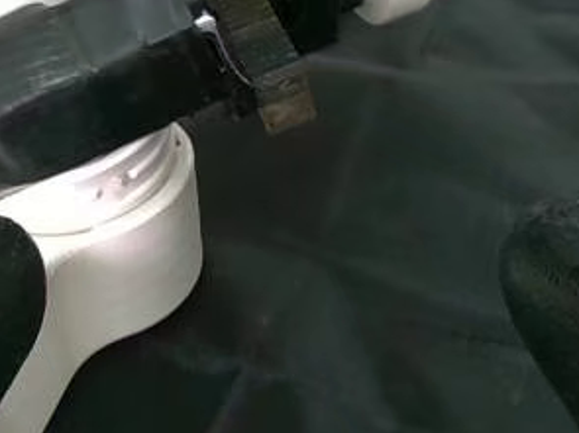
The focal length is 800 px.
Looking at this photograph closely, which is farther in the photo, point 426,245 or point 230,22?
point 426,245

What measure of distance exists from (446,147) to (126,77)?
0.537ft

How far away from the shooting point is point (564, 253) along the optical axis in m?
0.091

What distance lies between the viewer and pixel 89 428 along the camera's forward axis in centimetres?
19.3

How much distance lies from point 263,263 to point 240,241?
1.2 centimetres

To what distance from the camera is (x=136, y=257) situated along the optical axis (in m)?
0.191

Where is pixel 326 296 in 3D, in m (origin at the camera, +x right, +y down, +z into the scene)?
(0.009, 0.021, 0.219)

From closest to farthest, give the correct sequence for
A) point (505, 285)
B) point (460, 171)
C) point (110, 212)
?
point (505, 285) → point (110, 212) → point (460, 171)

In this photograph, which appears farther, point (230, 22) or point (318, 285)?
point (318, 285)

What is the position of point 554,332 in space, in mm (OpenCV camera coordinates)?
(29, 13, 92)

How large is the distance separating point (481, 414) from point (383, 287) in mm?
44

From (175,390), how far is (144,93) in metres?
0.098

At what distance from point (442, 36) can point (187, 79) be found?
8.33 inches

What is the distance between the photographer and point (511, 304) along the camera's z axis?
104 mm

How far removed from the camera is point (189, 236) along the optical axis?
0.671 ft

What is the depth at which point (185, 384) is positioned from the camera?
201 mm

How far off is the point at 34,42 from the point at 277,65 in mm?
38

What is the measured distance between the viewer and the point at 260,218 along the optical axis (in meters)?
0.243

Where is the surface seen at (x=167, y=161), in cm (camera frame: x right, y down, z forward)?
(-2.9, -1.3, 18.7)

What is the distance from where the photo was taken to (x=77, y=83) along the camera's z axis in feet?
0.387

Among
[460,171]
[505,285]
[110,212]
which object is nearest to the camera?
[505,285]

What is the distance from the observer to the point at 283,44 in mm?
122
